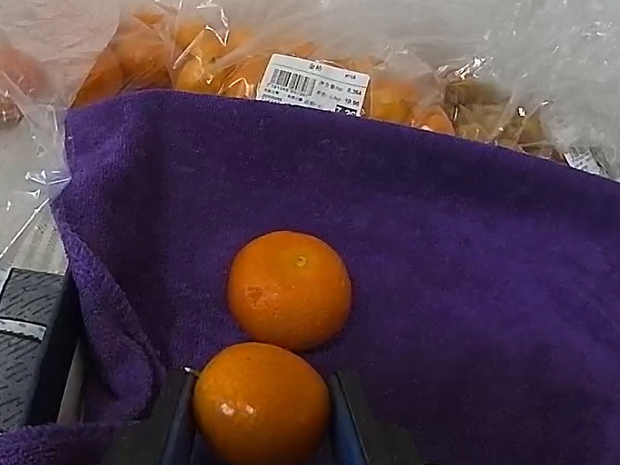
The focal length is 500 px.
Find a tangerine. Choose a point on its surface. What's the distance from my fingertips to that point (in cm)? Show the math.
Where the fingertips would meet: pixel (260, 387), depth ≈ 13.1 cm
Tangerine: pixel (261, 406), depth ≈ 10.0 cm
Forward = object depth - fingertip depth = 10.0 - 13.1 = -3.1 cm
Right of the fingertips ≈ 0.0 cm
Down from the fingertips ≈ -0.4 cm
Total distance = √(forward² + right² + down²) = √((-3.1)² + 0.0² + (-0.4)²) = 3.1 cm
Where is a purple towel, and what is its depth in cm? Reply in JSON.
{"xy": [496, 333], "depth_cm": 18.1}
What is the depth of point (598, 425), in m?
0.15
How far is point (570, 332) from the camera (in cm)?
18.8
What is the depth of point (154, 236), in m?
0.18
